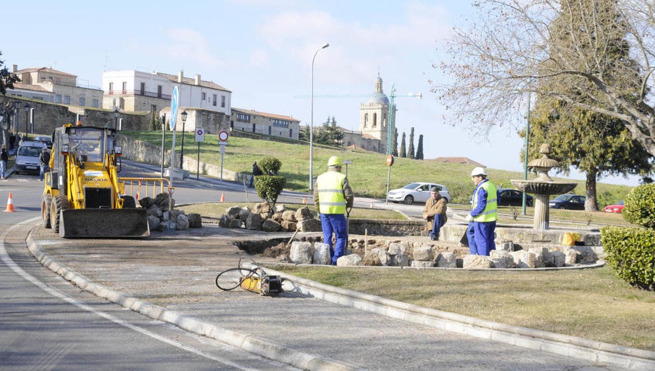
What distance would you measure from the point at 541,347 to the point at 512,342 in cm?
33

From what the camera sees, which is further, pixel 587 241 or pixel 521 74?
pixel 521 74

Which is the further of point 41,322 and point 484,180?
point 484,180

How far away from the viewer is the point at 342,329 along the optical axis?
7289 millimetres

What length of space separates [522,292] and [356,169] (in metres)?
51.2

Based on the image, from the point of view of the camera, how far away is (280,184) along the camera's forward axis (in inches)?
903

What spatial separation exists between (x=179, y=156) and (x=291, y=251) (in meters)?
46.8

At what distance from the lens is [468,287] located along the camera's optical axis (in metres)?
9.34

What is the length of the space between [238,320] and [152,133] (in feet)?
239

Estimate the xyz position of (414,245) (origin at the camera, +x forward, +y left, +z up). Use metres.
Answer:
(16.64, -2.12, -1.45)

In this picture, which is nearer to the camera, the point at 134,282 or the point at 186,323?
the point at 186,323

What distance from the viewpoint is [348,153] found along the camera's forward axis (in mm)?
76000

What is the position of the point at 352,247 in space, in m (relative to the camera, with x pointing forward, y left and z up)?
(17.81, -0.65, -1.60)

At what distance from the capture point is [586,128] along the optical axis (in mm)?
39438

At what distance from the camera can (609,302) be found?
853 centimetres

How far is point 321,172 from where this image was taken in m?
55.0

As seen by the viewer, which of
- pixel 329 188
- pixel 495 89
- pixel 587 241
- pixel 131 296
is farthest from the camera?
pixel 495 89

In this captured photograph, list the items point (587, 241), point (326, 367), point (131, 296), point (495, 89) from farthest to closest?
point (495, 89) → point (587, 241) → point (131, 296) → point (326, 367)

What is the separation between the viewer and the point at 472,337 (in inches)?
277

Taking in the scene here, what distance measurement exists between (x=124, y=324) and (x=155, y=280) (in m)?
2.71

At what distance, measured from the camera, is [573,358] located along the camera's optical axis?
20.5 feet

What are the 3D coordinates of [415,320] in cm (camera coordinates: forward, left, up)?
(771, -99, -152)

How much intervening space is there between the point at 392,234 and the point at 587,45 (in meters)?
9.05
